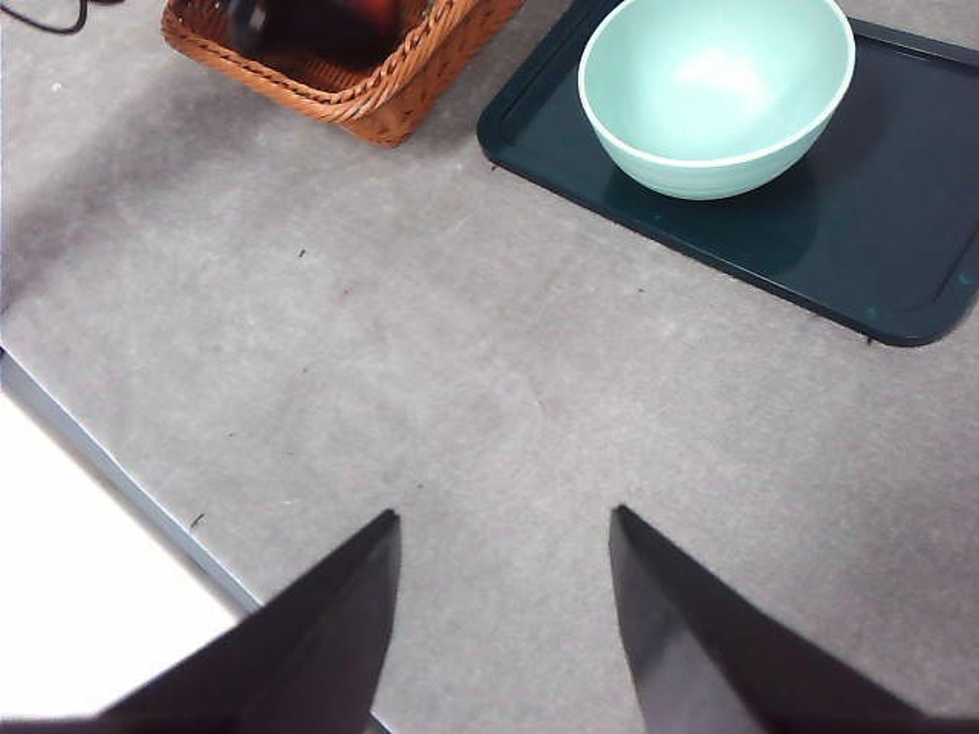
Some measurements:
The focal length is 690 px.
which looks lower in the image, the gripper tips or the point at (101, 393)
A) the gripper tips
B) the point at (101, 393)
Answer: A) the gripper tips
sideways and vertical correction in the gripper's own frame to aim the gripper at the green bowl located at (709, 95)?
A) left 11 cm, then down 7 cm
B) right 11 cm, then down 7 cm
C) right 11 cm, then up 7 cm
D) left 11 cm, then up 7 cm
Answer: C) right 11 cm, then up 7 cm
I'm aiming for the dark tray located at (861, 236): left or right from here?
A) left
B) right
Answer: B) right
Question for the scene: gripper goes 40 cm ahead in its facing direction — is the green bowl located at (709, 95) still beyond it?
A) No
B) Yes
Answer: A) No
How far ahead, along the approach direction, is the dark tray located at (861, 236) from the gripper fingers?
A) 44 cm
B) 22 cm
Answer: B) 22 cm
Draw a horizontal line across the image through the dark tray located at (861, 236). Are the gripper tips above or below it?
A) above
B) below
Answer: B) below
